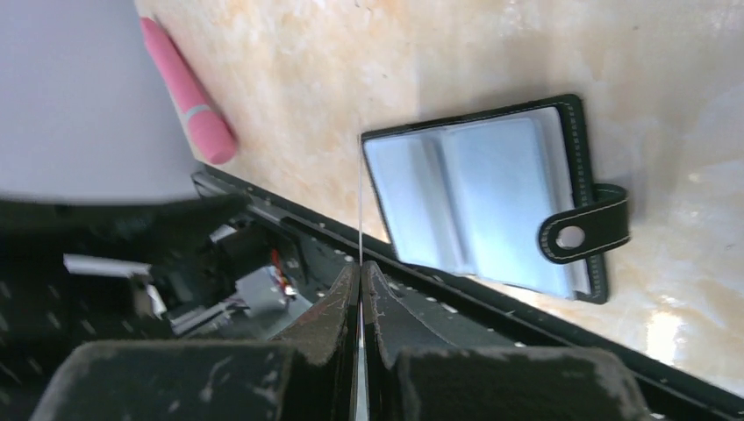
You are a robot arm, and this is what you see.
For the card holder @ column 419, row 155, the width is 9.8cm.
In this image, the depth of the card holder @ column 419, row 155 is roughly 23.2cm.
